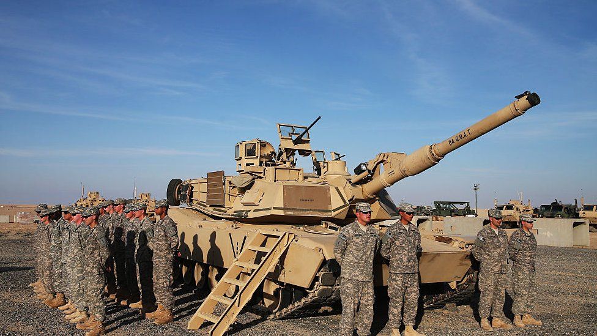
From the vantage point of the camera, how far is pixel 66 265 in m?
9.06

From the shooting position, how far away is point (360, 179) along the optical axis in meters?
11.2

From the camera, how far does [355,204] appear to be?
1126 cm

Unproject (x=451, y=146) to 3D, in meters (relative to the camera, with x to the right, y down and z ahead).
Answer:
(2.77, -0.39, 9.27)

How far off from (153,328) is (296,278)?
264 centimetres

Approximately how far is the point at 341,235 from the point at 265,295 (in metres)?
3.53

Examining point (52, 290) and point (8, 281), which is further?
point (8, 281)

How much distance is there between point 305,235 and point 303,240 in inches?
18.3

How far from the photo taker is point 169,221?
9.51 metres

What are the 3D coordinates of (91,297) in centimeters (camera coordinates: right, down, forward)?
(-332, 207, 820)

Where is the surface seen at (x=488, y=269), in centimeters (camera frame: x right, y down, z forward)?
(320, 171, 862)

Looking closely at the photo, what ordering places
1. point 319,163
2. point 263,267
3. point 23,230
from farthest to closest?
point 23,230
point 319,163
point 263,267

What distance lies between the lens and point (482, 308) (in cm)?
881

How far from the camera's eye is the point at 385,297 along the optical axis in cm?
1159

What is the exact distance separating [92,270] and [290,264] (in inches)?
128

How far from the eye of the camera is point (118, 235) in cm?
1042

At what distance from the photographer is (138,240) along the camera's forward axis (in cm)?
962

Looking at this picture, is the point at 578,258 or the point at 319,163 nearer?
the point at 319,163

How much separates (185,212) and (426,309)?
7174 millimetres

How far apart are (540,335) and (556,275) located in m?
8.98

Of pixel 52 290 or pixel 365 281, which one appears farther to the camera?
pixel 52 290

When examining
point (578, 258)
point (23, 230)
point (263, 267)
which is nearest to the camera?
point (263, 267)

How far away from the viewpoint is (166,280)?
9188mm
